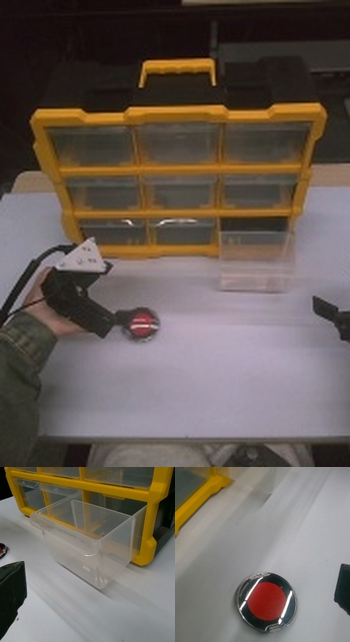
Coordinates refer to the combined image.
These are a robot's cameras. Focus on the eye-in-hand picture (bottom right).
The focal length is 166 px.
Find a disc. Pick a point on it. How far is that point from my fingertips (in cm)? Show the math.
Where the fingertips would meet: pixel (253, 569), depth ~ 11.4 cm
Disc: pixel (266, 602), depth ~ 17.4 cm
Ahead = object depth - fingertip depth = 17.4 - 11.4 = 6.0 cm
Right of the fingertips ~ 1.9 cm
Down from the fingertips ~ 3.9 cm
Distance = sqrt(ahead**2 + right**2 + down**2) = sqrt(6.0**2 + 1.9**2 + 3.9**2) = 7.4 cm
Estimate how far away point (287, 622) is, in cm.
16.4
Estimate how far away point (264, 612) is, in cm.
16.9
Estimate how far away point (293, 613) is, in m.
0.169
